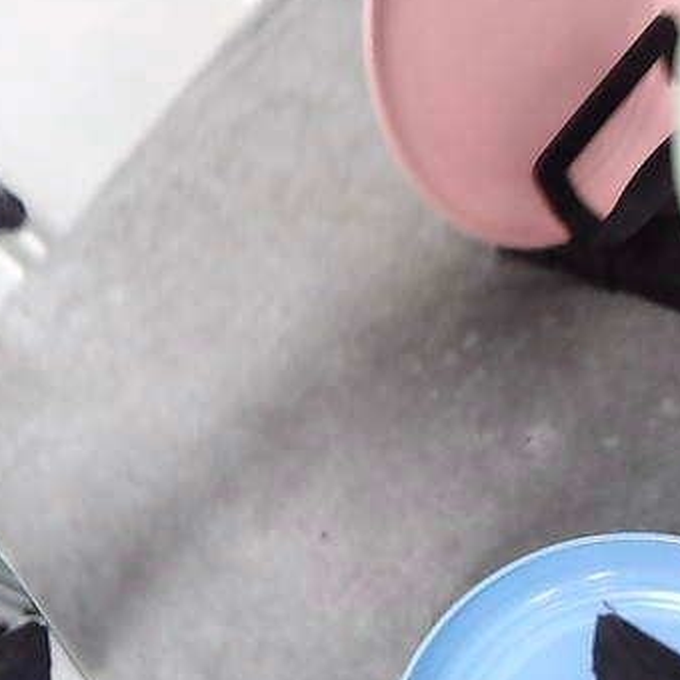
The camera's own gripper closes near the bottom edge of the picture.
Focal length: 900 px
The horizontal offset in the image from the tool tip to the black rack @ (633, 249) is 15.8 centimeters to the right.
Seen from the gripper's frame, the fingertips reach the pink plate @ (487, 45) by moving 8.3 centimeters to the right, 8.9 centimeters up and 39.5 centimeters forward.
